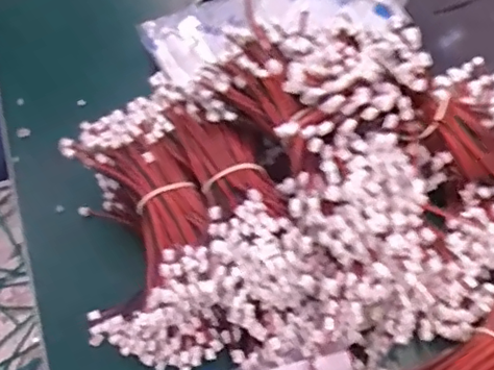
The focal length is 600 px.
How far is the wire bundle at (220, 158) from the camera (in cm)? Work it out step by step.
Endpoints: (154, 88), (285, 210)
True size ~ 12.1 cm
Size in the image = sqrt((285 - 154)**2 + (210 - 88)**2) = 179 px
Depth = focal length * true size / size in the image = 600 * 12.1 / 179 = 40.6 cm
